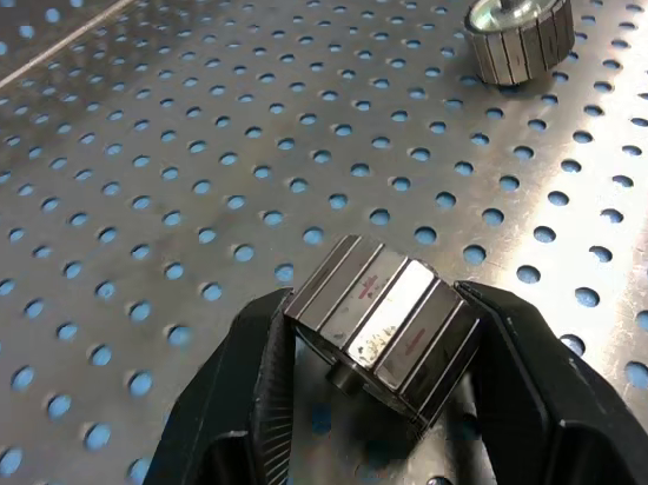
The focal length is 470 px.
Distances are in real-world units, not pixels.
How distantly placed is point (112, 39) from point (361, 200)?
0.17 m

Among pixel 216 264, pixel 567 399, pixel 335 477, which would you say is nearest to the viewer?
pixel 567 399

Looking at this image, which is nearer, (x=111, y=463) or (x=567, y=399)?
(x=567, y=399)

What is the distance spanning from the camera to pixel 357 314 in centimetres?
8.8

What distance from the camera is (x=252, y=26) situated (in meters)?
0.22

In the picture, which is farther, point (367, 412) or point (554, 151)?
point (554, 151)

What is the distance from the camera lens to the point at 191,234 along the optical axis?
0.482 feet

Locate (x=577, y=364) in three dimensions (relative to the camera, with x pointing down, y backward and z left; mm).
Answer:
(19, -70, -39)

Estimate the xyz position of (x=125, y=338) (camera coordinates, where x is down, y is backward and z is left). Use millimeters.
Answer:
(26, -128, 54)

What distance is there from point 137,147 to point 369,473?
14.3 cm

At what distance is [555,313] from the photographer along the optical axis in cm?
11.4

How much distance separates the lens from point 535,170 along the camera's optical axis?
0.470 feet

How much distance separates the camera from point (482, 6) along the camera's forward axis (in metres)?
0.17

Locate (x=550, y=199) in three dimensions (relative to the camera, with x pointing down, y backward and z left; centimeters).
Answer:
(-1.3, -13.7, -6.8)

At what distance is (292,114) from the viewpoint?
0.18 meters

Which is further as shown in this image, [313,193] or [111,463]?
[313,193]

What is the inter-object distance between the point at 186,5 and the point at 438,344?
0.23m

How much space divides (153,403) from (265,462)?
0.185 ft

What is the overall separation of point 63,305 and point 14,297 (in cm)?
1.8

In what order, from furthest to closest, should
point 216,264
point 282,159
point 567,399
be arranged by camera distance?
point 282,159 > point 216,264 > point 567,399

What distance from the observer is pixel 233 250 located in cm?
14.1

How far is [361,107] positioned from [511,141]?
0.186 ft

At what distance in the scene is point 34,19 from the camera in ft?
0.73
